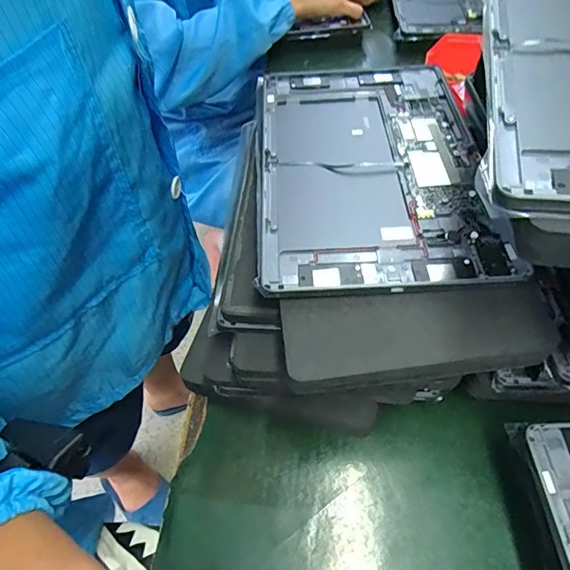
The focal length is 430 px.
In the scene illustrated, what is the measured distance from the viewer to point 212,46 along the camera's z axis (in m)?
0.572

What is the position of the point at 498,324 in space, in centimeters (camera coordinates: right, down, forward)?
(12.3, 2.3, 24.7)

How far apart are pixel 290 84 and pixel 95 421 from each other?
41.8 centimetres

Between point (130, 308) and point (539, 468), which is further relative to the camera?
point (130, 308)

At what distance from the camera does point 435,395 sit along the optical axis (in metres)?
0.314

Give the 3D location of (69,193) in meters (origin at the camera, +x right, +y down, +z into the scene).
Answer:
(-0.132, -0.056, 0.263)

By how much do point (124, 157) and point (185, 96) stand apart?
0.379 metres

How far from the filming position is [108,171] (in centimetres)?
28.6

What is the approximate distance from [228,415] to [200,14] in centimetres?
52.7

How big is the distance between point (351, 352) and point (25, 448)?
0.882 ft

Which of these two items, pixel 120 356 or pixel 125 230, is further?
pixel 120 356

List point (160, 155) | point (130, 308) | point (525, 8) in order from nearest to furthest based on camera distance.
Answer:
point (525, 8) → point (160, 155) → point (130, 308)

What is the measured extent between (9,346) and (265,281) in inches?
7.99

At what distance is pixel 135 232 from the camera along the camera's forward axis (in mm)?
343

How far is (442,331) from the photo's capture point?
0.248m

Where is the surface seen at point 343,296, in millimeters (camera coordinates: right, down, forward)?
(36, 7, 265)

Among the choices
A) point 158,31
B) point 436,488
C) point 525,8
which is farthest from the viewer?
point 158,31

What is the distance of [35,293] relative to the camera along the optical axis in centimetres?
29.4

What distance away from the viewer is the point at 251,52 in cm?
59.7

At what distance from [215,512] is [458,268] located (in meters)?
0.233

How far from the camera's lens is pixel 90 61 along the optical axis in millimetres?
241

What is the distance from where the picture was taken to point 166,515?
0.984ft
